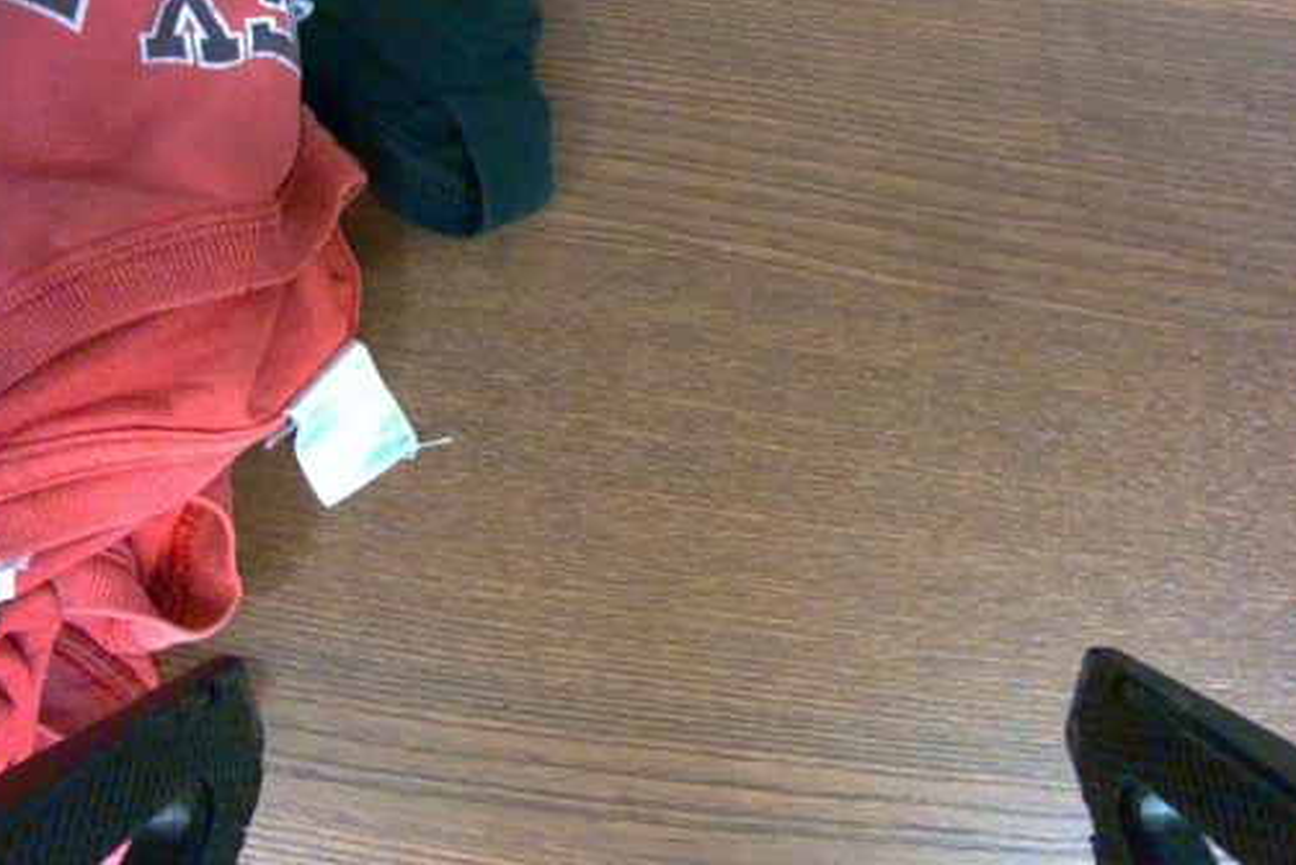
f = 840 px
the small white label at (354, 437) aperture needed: 3.0 cm
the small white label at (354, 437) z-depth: 24.2 cm
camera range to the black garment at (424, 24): 23.5 cm
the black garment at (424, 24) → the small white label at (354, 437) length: 11.9 cm
